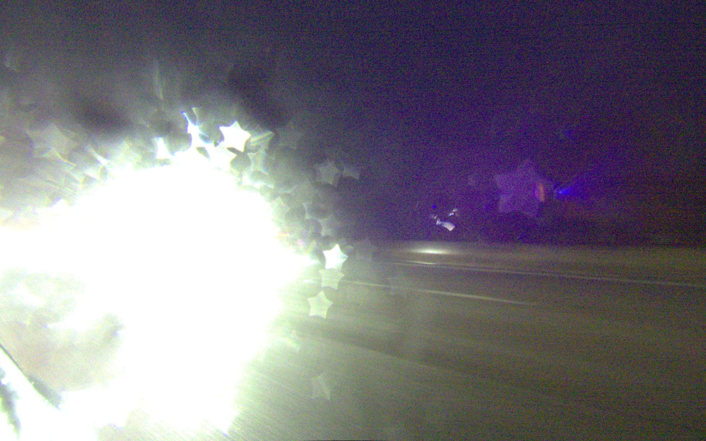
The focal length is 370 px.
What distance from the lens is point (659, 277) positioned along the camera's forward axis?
29.3ft

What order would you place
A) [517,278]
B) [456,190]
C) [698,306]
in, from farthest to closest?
[456,190], [517,278], [698,306]

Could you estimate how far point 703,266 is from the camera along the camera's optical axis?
857 centimetres

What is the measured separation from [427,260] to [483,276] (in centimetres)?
346

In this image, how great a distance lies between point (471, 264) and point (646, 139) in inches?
1056

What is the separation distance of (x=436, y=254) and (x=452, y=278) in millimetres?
3235

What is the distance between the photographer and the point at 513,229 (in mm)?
11382

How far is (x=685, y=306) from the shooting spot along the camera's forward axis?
19.8 feet

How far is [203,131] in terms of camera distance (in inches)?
52.4

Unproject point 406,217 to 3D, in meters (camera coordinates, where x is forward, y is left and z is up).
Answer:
(45.77, -7.34, 0.18)

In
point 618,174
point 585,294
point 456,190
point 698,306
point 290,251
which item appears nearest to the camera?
point 698,306

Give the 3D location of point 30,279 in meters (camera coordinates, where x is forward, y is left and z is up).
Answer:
(10.69, 9.24, -1.72)

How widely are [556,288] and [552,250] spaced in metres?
3.36

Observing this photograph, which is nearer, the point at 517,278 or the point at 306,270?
the point at 517,278

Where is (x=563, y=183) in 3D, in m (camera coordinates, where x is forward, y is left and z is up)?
(32.89, -19.31, 3.11)

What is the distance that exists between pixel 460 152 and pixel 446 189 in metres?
4.37

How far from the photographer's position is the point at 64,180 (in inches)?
143

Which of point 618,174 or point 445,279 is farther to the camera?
point 618,174

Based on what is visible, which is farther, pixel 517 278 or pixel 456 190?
pixel 456 190

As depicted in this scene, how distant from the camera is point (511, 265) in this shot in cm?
1120

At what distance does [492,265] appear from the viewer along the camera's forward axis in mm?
11442

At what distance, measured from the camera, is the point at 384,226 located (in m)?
47.9

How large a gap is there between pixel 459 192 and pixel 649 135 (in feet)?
58.1
